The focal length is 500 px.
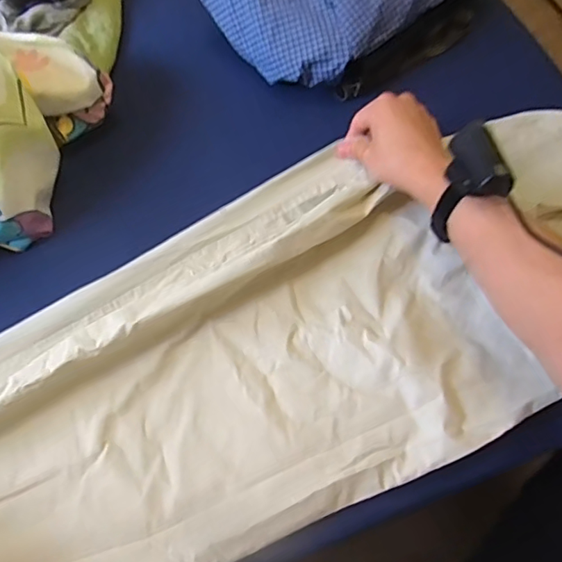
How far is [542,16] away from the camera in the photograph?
170.5 cm

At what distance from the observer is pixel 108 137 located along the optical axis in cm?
72.5

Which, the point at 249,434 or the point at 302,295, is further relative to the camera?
the point at 302,295

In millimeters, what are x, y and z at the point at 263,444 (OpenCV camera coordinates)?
(-17, 161, 464)

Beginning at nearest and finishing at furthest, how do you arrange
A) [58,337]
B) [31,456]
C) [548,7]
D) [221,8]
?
[31,456], [58,337], [221,8], [548,7]

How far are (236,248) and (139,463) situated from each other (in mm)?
256

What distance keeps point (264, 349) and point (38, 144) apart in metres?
0.329

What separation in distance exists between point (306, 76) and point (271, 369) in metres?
0.390

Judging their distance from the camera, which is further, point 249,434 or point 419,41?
point 419,41

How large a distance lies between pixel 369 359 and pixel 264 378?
10.8cm

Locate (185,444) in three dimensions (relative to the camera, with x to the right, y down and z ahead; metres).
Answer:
(-0.093, 0.163, 0.466)

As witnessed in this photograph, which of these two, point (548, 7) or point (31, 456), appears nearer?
point (31, 456)

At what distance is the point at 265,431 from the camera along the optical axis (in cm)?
47.0

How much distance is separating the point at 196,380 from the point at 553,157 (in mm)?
494

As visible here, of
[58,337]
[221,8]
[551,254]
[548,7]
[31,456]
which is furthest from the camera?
[548,7]

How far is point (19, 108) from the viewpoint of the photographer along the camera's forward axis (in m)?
0.568

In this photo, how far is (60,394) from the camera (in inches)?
18.89

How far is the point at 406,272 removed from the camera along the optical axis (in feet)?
1.858

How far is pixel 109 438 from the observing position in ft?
1.527

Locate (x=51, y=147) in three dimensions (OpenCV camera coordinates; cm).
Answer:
(-25.9, -14.0, 60.0)

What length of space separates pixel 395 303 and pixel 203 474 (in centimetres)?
26.7

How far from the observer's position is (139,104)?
0.730 metres

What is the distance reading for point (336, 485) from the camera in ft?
1.453
